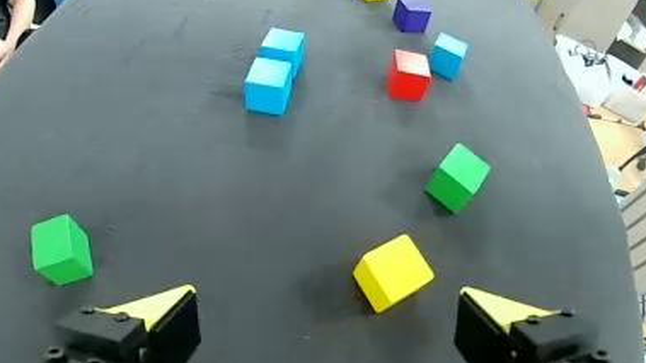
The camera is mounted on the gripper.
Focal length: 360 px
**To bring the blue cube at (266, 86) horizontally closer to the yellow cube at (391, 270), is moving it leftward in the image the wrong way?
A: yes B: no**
A

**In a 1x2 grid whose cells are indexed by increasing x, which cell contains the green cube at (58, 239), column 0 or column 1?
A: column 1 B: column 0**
B

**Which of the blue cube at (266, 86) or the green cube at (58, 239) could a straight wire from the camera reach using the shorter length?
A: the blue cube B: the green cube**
B

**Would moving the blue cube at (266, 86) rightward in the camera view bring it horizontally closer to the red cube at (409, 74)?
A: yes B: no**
A

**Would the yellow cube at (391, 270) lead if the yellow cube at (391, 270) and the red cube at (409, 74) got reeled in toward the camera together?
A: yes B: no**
A

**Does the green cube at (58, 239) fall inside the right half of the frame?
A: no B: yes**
A

